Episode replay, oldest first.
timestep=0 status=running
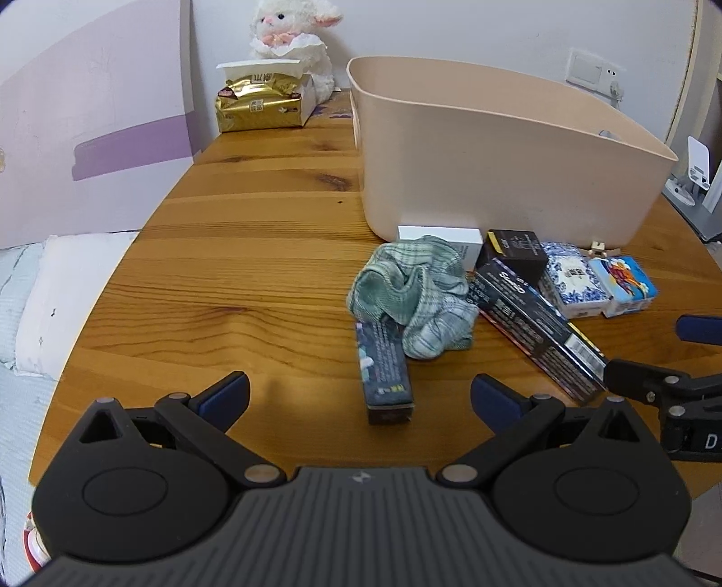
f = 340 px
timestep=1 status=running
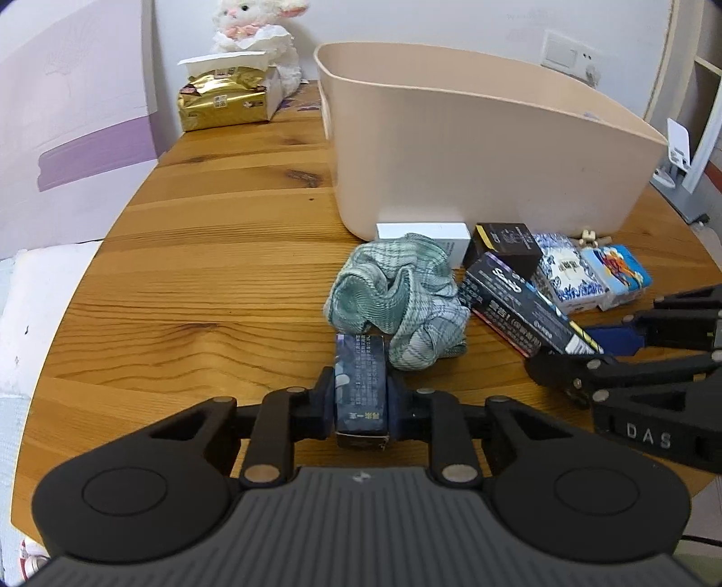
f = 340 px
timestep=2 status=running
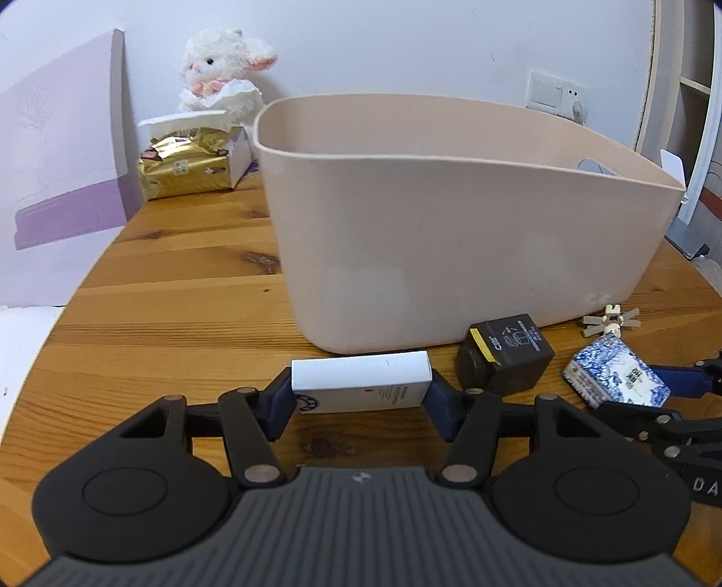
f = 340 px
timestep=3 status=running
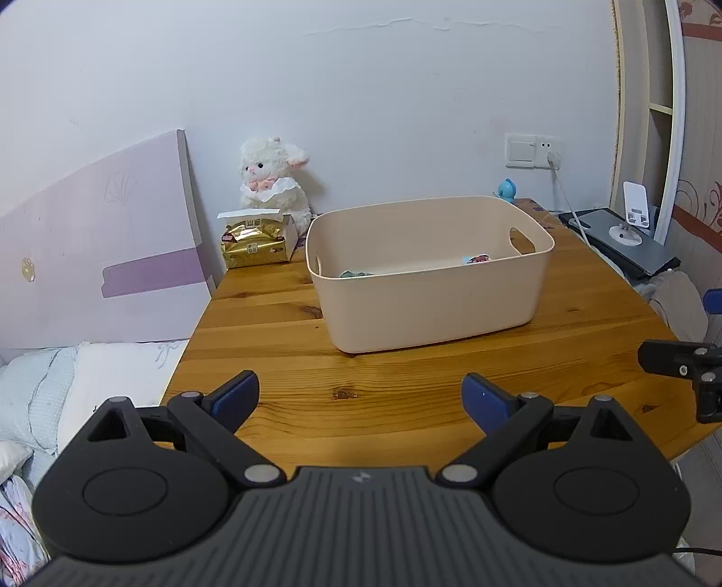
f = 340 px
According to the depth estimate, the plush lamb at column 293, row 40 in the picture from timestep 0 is 0.420 m from the camera.
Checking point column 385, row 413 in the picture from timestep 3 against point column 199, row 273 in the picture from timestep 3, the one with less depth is point column 385, row 413 in the picture from timestep 3.
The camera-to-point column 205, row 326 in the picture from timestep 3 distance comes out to 0.497 m.
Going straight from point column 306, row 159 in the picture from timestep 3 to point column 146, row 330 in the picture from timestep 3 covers 0.677 m.
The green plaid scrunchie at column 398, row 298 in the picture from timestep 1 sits 0.166 m from the camera.
